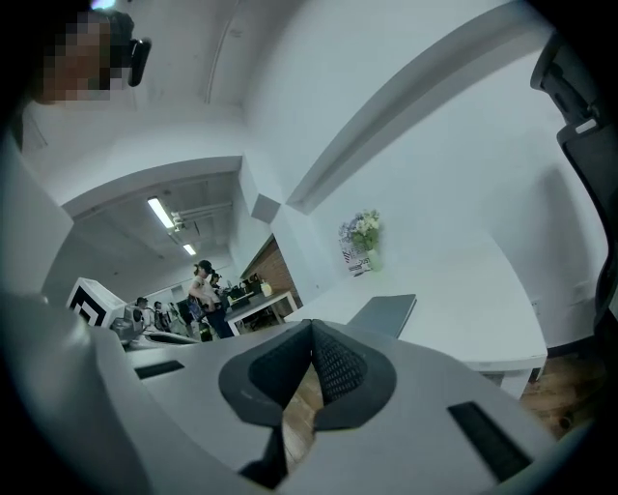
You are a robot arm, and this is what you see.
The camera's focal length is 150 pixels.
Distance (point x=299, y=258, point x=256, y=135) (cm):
133.6
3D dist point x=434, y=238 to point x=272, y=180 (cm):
123.5
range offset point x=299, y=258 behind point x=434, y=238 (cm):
63.0
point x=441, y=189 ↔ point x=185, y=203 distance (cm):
398.1
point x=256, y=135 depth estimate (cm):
123.5
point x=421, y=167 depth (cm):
51.6
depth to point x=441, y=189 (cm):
47.8
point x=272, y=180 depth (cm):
118.9
